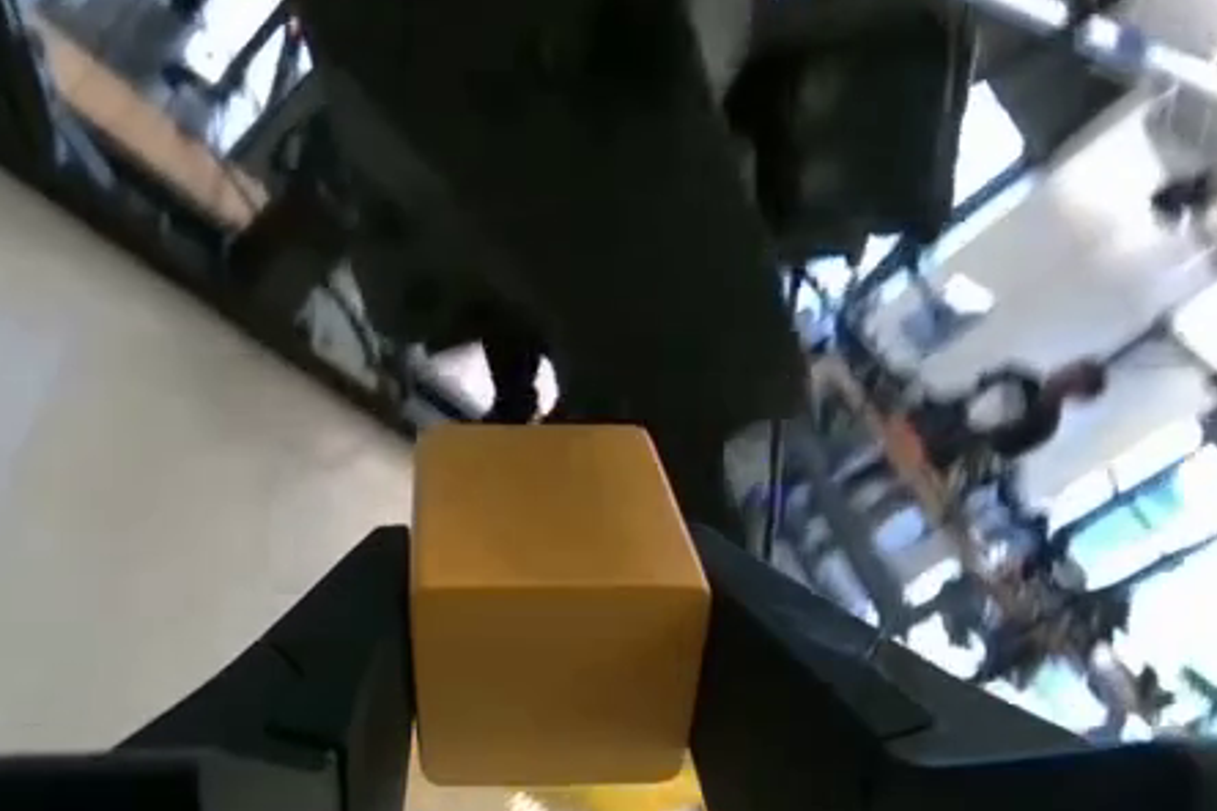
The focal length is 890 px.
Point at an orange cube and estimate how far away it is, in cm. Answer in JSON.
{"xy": [546, 595], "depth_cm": 8.1}
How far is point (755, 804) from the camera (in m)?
0.081
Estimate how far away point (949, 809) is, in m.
0.054
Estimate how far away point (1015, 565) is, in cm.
352.5
